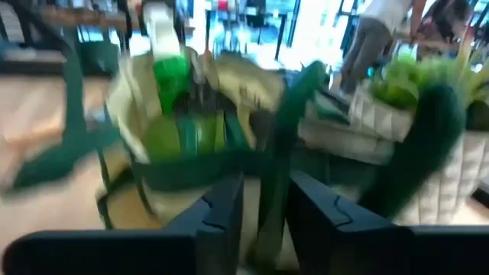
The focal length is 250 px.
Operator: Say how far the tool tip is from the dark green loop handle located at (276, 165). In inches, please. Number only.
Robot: 0.6
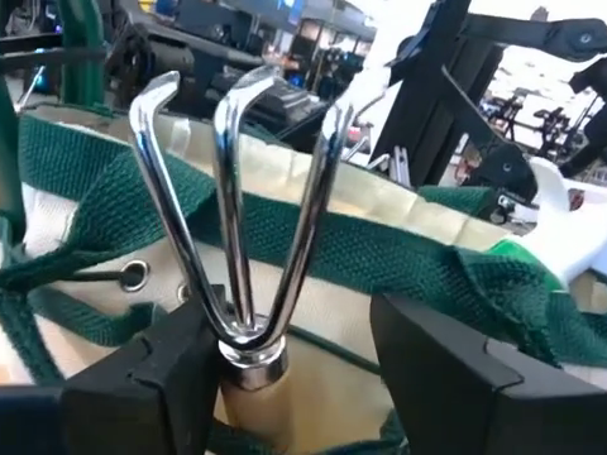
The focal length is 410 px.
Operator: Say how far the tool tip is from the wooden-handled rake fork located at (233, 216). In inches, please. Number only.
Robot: 1.6
